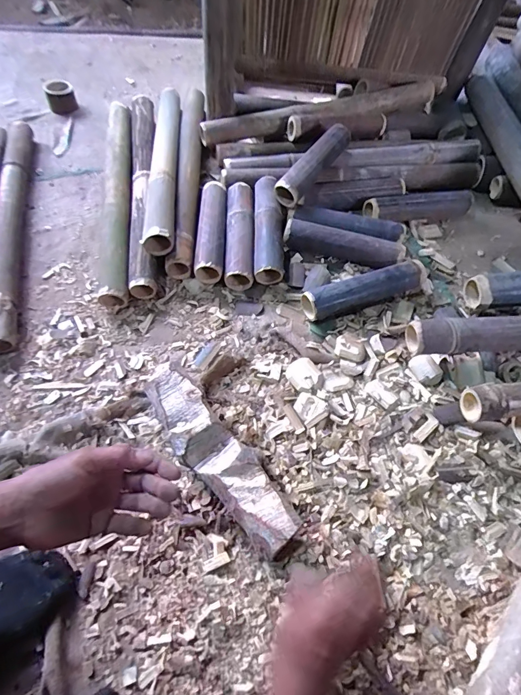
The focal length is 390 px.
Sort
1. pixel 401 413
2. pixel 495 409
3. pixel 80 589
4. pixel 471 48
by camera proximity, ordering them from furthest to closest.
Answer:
pixel 471 48
pixel 401 413
pixel 495 409
pixel 80 589

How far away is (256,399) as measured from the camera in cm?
68.7

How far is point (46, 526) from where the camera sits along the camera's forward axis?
0.364 meters

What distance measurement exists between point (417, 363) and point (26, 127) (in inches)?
44.08

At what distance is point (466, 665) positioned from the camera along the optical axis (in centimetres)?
52.8

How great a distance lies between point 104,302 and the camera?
75.0 cm

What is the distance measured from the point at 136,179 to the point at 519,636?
1.038m

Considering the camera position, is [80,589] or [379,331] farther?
[379,331]

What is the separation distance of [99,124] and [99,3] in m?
1.097

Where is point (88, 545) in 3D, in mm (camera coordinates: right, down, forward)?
(-246, 283, 558)

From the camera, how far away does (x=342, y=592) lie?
0.440 m

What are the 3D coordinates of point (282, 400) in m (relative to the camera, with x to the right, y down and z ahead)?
(0.038, 0.093, 0.683)

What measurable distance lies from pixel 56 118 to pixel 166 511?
1.121m

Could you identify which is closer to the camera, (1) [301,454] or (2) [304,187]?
(1) [301,454]

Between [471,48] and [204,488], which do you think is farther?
[471,48]

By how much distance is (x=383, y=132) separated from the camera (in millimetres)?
1026

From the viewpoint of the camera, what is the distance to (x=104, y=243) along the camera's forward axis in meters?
0.805

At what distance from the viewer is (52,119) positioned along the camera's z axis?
1.056 m

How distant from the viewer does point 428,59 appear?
41.28 inches

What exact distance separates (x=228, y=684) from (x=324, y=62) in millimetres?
1354

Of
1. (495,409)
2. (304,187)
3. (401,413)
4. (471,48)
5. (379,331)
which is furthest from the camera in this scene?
(471,48)

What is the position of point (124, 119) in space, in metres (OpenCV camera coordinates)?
(-0.331, -0.557, 0.956)

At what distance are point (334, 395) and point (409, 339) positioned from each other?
0.164 metres
